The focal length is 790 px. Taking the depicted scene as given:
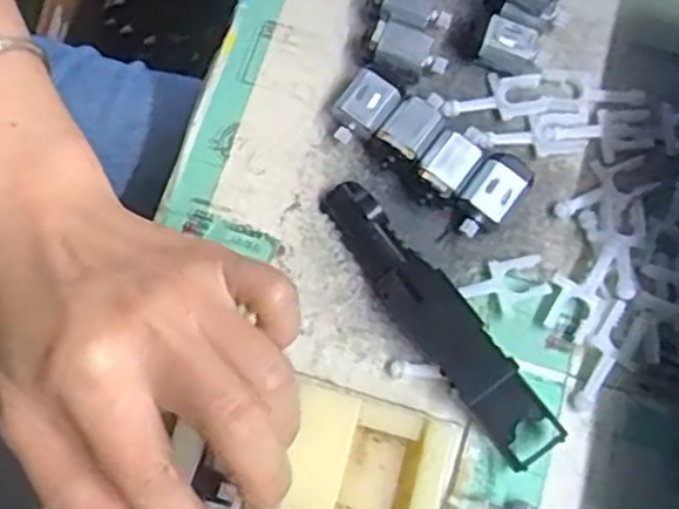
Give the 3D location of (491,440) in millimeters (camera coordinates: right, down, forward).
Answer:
(52, 64, 271)

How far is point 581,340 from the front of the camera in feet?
0.939

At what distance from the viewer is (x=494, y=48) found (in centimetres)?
31.1

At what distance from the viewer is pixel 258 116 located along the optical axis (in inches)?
12.21

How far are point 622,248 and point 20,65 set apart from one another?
0.731ft

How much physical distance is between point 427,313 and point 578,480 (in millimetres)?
78

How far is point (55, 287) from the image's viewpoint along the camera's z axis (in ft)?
0.728

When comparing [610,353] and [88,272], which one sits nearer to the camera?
[88,272]

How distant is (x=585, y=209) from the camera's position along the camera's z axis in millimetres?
304

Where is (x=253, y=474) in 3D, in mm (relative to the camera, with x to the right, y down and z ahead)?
(-22, 57, 205)

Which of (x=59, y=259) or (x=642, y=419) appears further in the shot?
(x=642, y=419)

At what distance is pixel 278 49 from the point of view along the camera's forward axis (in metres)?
0.317

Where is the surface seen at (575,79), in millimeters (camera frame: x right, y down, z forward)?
(94, -70, 318)

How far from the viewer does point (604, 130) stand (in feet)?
1.026

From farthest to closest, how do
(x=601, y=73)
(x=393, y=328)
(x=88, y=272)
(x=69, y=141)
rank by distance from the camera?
1. (x=601, y=73)
2. (x=393, y=328)
3. (x=69, y=141)
4. (x=88, y=272)

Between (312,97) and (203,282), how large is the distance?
113mm

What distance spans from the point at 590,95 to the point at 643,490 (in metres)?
0.151

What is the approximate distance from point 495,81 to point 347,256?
0.307ft

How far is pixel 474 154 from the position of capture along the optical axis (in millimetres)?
293

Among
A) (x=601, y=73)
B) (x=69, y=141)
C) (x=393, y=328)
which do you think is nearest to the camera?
(x=69, y=141)

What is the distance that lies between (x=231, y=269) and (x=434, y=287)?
8.1 cm

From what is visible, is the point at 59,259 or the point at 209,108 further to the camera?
the point at 209,108

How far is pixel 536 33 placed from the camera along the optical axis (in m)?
0.311
